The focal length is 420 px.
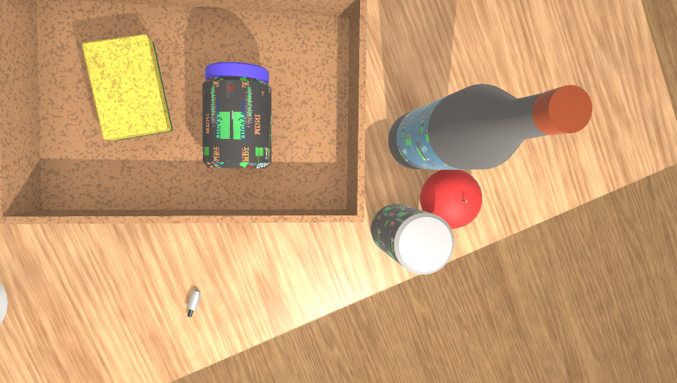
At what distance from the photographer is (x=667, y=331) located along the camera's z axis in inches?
58.27

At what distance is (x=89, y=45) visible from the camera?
18.55 inches

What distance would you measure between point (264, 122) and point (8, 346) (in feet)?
1.34

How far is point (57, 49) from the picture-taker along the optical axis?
493 millimetres

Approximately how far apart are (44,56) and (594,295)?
63.40 inches

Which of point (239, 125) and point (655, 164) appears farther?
point (655, 164)

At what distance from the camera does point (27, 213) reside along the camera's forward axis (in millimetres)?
461

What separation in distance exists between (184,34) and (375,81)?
24.2 cm

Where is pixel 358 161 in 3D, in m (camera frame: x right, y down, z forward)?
(0.022, -0.034, 0.477)

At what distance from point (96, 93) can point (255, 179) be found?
20.0 centimetres

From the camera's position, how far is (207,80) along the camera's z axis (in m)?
0.46

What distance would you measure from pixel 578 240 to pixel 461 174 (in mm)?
1124

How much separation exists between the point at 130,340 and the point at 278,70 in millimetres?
381

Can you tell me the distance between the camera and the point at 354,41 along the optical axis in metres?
0.50

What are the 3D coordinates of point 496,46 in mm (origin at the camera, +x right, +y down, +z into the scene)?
(212, -195, 571)

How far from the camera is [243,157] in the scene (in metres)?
0.46

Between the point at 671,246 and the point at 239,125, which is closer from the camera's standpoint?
the point at 239,125

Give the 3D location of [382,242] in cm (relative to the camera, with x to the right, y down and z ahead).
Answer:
(5.2, 5.9, 49.4)

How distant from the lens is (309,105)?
53.8 cm

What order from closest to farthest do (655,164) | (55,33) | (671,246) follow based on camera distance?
(55,33) < (655,164) < (671,246)

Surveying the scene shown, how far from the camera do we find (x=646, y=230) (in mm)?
1447

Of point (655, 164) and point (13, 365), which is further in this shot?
point (655, 164)

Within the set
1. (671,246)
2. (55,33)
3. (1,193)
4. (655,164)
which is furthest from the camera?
(671,246)
